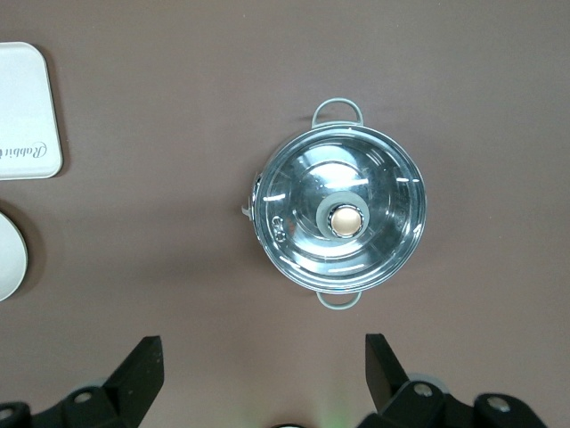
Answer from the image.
### Depth reading at the spot at pixel (127, 41)? Round it.
56 cm.

### Point to a pot. Not visible? Then just say "null".
(338, 209)

